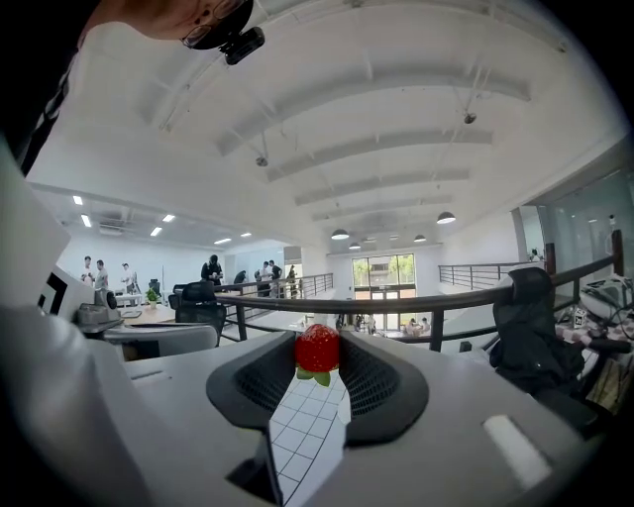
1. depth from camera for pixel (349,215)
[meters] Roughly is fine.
5.7 m
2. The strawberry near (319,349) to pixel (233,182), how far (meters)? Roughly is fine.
3.7 m
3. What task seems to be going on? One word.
Grasping
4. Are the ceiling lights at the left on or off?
The ceiling lights at the left are on.
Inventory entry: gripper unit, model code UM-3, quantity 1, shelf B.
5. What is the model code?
The model code is UM-3.
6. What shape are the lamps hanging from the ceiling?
The hanging lamps are dome-shaped.
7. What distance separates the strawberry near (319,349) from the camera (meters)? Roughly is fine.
0.1 m
